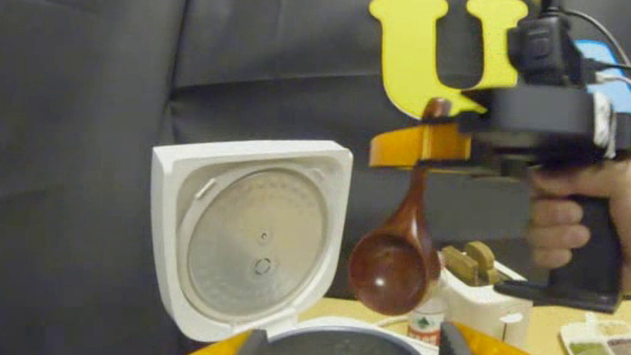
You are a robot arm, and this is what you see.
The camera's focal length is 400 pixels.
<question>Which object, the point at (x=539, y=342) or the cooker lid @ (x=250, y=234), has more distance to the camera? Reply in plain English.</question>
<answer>Looking at the point at (x=539, y=342) and the cooker lid @ (x=250, y=234), the one further back is the point at (x=539, y=342).</answer>
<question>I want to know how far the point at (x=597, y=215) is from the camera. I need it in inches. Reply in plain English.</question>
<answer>The z-distance from the camera to the point at (x=597, y=215) is 7.3 in.</answer>
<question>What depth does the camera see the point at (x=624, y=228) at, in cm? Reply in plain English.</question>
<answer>The distance from the camera to the point at (x=624, y=228) is 17.1 cm.</answer>
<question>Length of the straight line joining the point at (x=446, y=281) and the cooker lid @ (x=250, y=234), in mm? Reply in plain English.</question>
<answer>From the point at (x=446, y=281) to the cooker lid @ (x=250, y=234) it is 387 mm.</answer>
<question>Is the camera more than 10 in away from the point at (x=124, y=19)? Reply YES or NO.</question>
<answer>YES.</answer>
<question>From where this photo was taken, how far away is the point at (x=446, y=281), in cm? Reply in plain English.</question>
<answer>Looking through the camera, the point at (x=446, y=281) is about 62.7 cm away.</answer>
